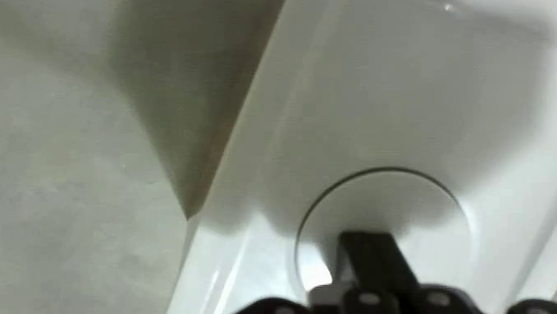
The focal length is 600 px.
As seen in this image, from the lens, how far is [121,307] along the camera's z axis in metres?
0.345

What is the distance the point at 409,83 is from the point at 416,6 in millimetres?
19

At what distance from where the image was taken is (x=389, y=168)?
16.6cm

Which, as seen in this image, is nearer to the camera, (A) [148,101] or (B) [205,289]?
(B) [205,289]

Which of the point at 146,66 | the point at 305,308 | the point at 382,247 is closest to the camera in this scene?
the point at 305,308

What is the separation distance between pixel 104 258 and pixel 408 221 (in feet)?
0.725

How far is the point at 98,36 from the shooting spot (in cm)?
31.2

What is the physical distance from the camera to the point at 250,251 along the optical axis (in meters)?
0.171

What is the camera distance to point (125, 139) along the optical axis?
325 mm

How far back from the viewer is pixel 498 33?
0.515 feet

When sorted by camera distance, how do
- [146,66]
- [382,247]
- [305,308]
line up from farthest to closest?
1. [146,66]
2. [382,247]
3. [305,308]

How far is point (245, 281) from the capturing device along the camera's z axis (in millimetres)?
173

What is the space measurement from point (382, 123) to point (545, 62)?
0.044 metres

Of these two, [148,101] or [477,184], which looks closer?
[477,184]

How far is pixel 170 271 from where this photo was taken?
1.124 feet

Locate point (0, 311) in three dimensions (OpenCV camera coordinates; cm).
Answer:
(-16.1, 9.0, 34.0)

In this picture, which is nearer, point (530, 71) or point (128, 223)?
point (530, 71)

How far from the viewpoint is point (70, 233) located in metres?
0.334

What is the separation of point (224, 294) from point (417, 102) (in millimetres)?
77

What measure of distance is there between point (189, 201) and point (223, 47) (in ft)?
0.283

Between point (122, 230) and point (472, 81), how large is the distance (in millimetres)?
231

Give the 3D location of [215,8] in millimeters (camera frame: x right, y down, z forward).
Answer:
(-32, -75, 314)

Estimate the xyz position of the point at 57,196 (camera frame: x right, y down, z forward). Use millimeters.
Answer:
(-122, 22, 329)
